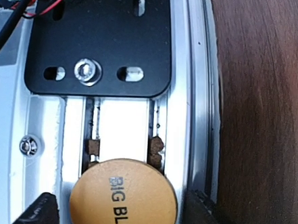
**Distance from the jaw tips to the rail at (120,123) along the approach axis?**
0.9 in

